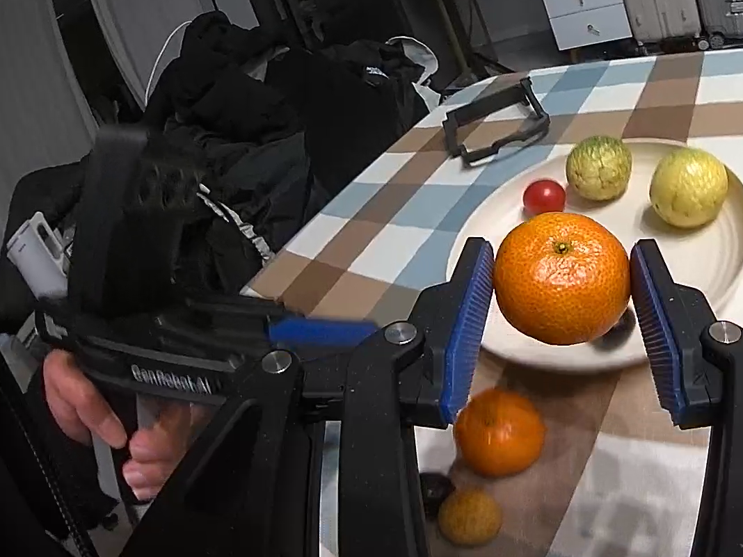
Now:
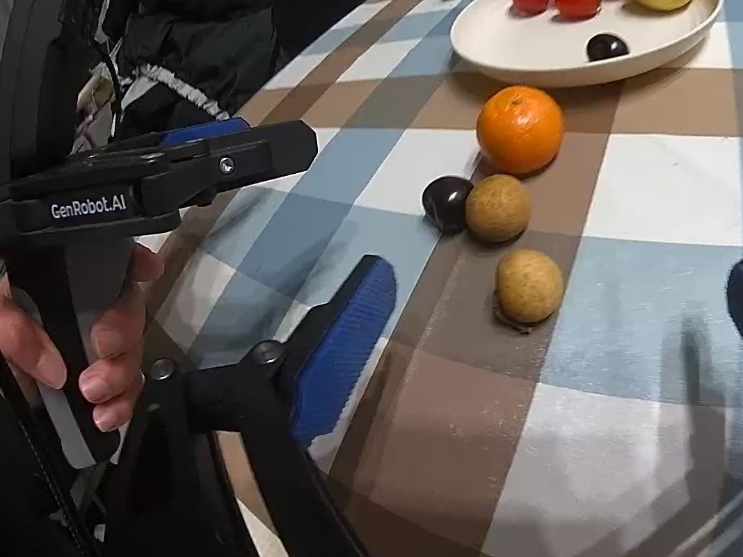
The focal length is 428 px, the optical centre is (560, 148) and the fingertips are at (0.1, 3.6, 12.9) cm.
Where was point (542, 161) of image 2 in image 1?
[521, 467]
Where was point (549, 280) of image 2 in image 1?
out of view
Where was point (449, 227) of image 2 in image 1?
[428, 511]
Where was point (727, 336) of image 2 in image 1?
out of view
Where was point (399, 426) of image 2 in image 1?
out of view
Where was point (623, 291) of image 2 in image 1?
out of view
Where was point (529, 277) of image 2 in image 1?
out of view
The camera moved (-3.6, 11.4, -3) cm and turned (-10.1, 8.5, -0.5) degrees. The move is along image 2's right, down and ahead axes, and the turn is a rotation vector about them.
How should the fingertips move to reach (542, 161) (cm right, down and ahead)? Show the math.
Match in image 1: (521, 467)
Lens distortion: too large to triangulate
Estimated depth ≈ 20.8 cm
Right of the camera = (x - centre x) * depth / focal length = (542 - 560) * 20.8 / 428 = -0.9 cm
Down from the camera = (y - centre y) * depth / focal length = (161 - 148) * 20.8 / 428 = 0.6 cm
Offset = (right, down, depth) - fingertips = (-0.9, 0.6, 20.8) - (0.1, 3.6, 12.9) = (-1.0, -3.0, 7.9) cm
Between the fingers? no
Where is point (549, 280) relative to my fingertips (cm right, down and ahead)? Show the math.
Match in image 1: out of view, so can't triangulate
Estimated depth ≈ 14.7 cm
Right of the camera ≈ -0.4 cm
Down from the camera ≈ 4.7 cm
Offset = (right, down, depth) - fingertips = (-0.4, 4.7, 14.7) - (0.1, 3.6, 12.9) = (-0.5, 1.1, 1.8) cm
Between the fingers? maybe
